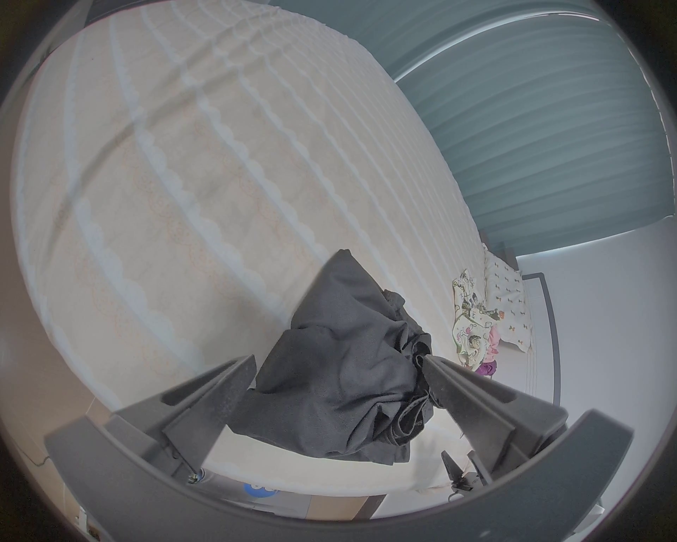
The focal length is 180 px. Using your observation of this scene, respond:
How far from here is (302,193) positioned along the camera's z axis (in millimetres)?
199

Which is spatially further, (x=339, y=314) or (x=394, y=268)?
(x=394, y=268)

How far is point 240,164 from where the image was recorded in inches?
6.07

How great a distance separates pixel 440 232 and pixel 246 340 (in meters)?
0.55

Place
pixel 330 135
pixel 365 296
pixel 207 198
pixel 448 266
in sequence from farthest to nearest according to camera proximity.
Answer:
1. pixel 448 266
2. pixel 330 135
3. pixel 365 296
4. pixel 207 198

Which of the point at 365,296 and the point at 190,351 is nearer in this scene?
the point at 190,351

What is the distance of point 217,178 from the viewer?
138mm

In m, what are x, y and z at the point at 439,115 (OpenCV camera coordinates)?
(0.729, -1.114, 0.956)

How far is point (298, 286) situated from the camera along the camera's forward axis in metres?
0.18

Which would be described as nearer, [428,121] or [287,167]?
[287,167]

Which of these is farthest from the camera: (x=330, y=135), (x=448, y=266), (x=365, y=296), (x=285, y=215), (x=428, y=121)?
(x=428, y=121)

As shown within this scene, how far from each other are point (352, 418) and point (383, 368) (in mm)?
68

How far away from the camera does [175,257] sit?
110 millimetres

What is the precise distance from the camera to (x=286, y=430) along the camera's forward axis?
119 mm

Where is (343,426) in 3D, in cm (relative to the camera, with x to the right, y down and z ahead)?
(0.6, 16.0, 15.3)

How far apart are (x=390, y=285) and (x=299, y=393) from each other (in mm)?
199

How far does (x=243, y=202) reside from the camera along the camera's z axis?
0.15 metres

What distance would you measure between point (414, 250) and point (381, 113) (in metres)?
0.42

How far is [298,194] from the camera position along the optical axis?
0.20 metres

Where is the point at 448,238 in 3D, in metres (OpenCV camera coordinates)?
(0.366, -0.108, 0.544)

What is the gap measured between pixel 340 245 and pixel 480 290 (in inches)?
38.46

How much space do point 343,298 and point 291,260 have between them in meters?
0.06

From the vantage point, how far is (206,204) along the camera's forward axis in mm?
131
